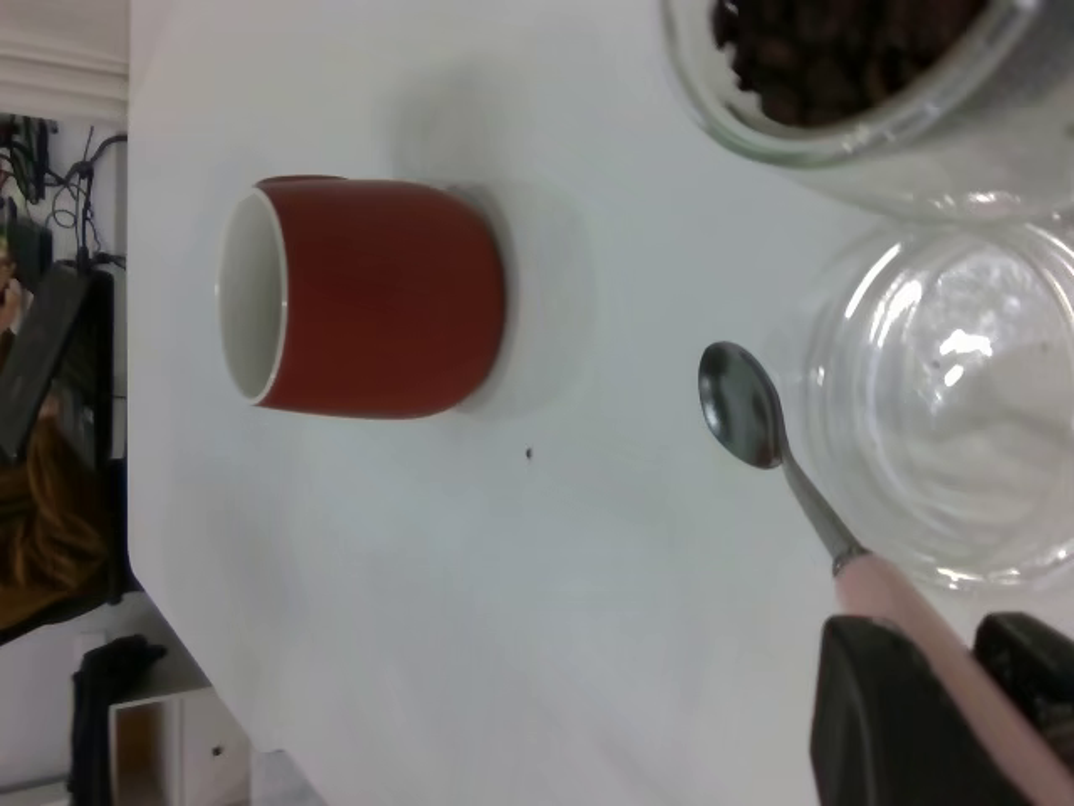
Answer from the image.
[request] need width of the red cup located at x=371, y=301
[reply] It's about 4.5 in across.
